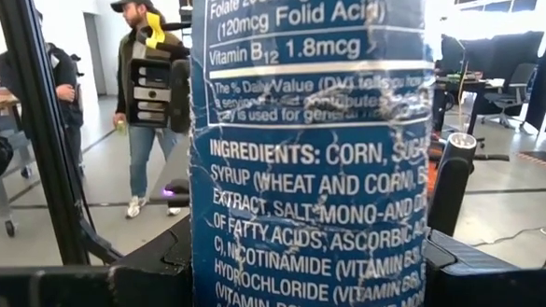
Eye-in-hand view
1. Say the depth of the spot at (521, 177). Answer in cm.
It's roughly 350.6 centimetres from the lens.
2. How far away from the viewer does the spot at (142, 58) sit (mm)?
253 millimetres from the camera.
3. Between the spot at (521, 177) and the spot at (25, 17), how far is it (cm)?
Roughly 447.9 centimetres in a straight line.
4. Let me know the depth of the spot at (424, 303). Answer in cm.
The spot at (424, 303) sits about 6.6 centimetres away.
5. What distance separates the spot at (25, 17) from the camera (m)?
It's about 0.404 metres away.
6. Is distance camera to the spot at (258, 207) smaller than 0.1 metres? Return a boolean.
true
